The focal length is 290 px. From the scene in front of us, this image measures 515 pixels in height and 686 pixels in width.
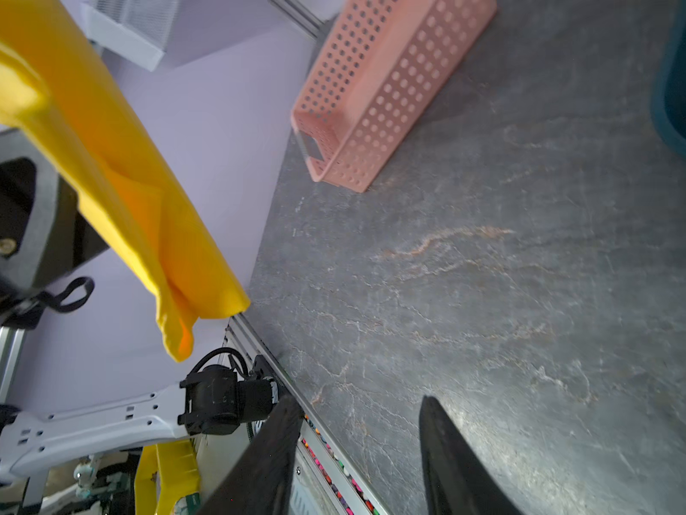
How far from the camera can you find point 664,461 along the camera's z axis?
0.562 feet

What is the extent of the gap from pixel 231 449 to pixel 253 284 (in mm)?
331

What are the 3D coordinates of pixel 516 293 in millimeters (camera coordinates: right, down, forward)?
(157, 30, 252)

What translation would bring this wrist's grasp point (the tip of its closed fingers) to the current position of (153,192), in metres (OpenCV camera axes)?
(-0.077, -0.071, 0.018)

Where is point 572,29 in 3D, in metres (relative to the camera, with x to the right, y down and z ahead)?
(0.214, -0.199, 0.251)

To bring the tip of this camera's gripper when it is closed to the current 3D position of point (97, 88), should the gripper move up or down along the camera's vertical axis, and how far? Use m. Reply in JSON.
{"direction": "up", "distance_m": 0.099}

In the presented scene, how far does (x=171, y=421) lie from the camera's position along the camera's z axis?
42.1 cm

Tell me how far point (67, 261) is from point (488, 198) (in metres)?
0.33

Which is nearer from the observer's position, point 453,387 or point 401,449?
point 453,387

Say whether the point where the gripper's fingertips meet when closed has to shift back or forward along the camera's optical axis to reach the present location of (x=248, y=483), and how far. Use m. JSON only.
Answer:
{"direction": "back", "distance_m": 0.033}

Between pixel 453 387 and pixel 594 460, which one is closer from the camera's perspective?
pixel 594 460

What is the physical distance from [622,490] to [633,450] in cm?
2.5

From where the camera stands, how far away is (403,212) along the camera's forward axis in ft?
1.23

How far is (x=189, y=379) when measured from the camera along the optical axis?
0.46 metres

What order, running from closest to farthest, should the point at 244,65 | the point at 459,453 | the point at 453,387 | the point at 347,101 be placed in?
the point at 459,453 → the point at 453,387 → the point at 347,101 → the point at 244,65

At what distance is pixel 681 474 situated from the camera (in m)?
0.17

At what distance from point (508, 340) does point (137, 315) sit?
2.424 feet

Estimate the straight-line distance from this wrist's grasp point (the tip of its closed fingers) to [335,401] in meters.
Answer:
0.35

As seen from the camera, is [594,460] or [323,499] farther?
[323,499]

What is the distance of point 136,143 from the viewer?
4.25 inches

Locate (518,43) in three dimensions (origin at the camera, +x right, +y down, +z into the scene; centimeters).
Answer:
(18.7, -21.3, 29.0)

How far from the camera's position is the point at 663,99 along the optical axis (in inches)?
5.85

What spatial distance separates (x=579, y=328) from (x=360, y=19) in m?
0.49

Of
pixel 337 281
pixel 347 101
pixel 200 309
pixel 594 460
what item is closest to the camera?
pixel 200 309

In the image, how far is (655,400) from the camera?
178 mm

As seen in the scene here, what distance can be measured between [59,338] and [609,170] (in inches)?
35.25

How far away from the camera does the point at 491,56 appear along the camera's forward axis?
0.31 meters
